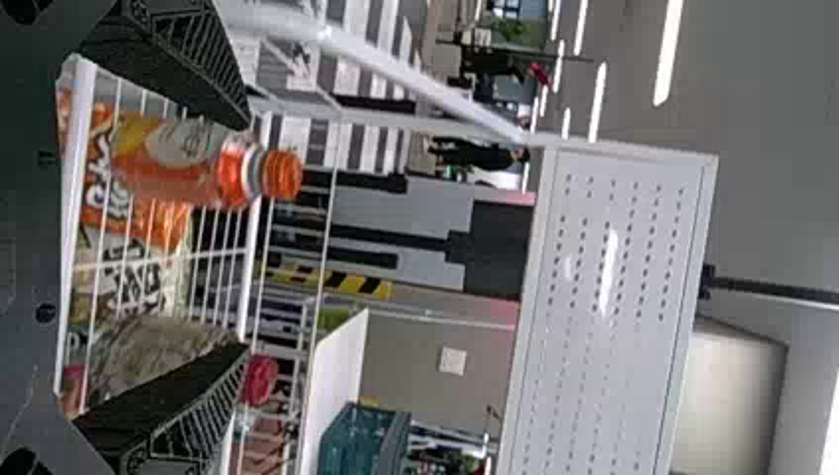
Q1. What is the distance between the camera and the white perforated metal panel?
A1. 48.8 centimeters

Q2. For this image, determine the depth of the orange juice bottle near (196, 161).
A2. 29.8 centimeters

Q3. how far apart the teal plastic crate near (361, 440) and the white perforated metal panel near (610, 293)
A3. 116.3 centimeters

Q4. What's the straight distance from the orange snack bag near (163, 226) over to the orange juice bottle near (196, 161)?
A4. 27.0 centimeters

